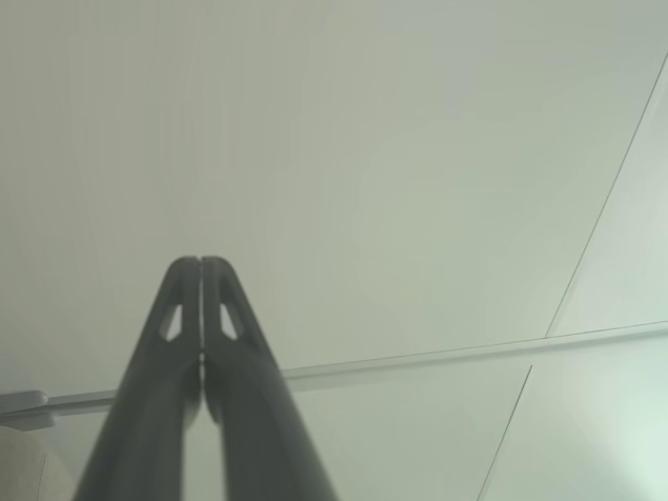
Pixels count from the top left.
Query: Give an estimate of the distance between the spot at pixel (429, 154) and the spot at pixel (626, 75). Measure in centimeters.
Result: About 26.8 centimetres
Query: Which is closer: the spot at pixel (40, 376), the spot at pixel (20, 176)?
Result: The spot at pixel (20, 176)
Query: How much is the distance from the spot at pixel (20, 176) to the spot at pixel (493, 471)? Measure in centimeters.
Result: About 127.6 centimetres
Query: Find the depth of the spot at pixel (626, 75). Measure in centimeters.
Result: About 74.9 centimetres
Query: Nearer to camera: the spot at pixel (493, 471), or the spot at pixel (429, 154)?
Result: The spot at pixel (429, 154)
Query: Next, the distance between the spot at pixel (511, 133) and the spot at pixel (40, 376). Measure in centimeters.
Result: About 87.4 centimetres
Query: Does the spot at pixel (511, 133) or the spot at pixel (477, 346) sit farther from the camera?
Result: The spot at pixel (477, 346)
